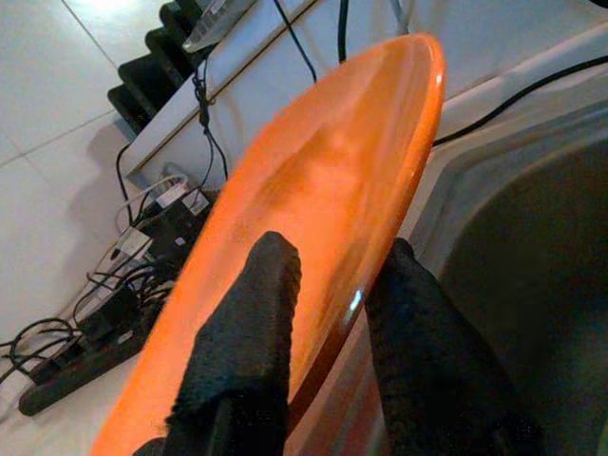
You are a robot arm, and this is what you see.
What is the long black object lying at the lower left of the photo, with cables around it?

It looks like a power strip.

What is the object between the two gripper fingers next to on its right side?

It is next to a sink basin.

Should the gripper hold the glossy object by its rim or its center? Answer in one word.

Rim

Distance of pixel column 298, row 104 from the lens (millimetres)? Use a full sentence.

Seen from the camera, pixel column 298, row 104 lies at a depth of 219 mm.

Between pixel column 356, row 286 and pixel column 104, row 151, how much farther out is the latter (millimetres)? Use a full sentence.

Taking pixel column 356, row 286 as the reference, pixel column 104, row 151 is farther away by 714 mm.

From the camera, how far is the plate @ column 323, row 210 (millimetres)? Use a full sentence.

The distance from the camera to the plate @ column 323, row 210 comes out to 184 mm.

